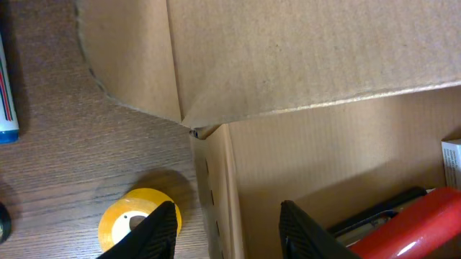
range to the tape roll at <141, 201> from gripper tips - 4 inches
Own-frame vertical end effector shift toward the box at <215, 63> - up
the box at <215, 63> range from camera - 3 inches
